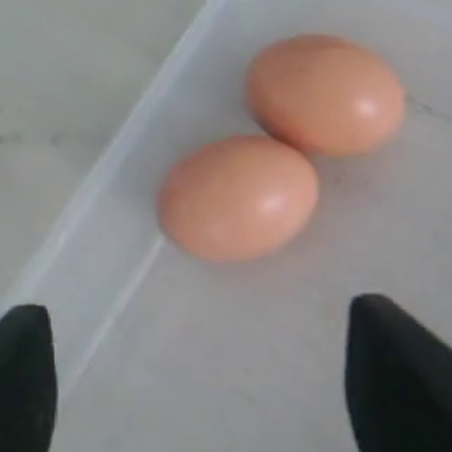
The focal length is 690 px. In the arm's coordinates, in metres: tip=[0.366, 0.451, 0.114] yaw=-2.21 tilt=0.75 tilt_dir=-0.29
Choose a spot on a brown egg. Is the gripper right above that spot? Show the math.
Brown egg: pixel (237, 199)
Going straight down, the gripper lands at: (300, 379)
Offset right in the image ≈ -0.013 m
Offset up in the image ≈ 0.055 m
Image right, in the arm's axes = (cos(yaw), sin(yaw)) = (cos(-2.21), sin(-2.21)) = (-0.597, -0.803)
Image up, in the arm's axes = (-sin(yaw), cos(yaw)) = (0.803, -0.597)
Move = offset right · image right + offset up · image up = -0.013 · (-0.597, -0.803) + 0.055 · (0.803, -0.597) = (0.052, -0.022) m
Target = tip + move = (0.366, 0.451) + (0.052, -0.022) = (0.418, 0.429) m
Distance to move = √(0.052² + (-0.022)²) = 0.056 m
Lined up (within 0.02 m)? 0.056 ≥ 0.02, so no
